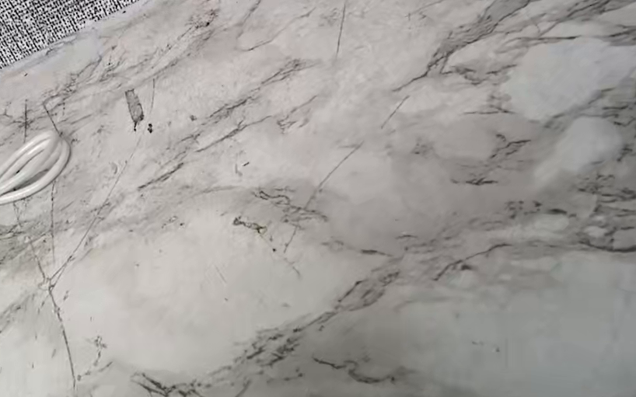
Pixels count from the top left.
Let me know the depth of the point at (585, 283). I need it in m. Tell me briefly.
The camera is separated from the point at (585, 283) by 0.222 m.
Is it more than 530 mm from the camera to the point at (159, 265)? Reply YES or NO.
NO
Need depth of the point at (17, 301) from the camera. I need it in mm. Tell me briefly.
Along the camera's viewing axis, the point at (17, 301) is 268 mm out.
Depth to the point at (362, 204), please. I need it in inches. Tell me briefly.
The distance between the lens and the point at (362, 204) is 10.3 in.
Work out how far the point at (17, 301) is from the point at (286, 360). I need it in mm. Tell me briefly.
Measured point to point, the point at (17, 301) and the point at (286, 360) are 160 mm apart.
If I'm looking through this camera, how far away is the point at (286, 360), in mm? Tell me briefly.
Looking through the camera, the point at (286, 360) is about 223 mm away.
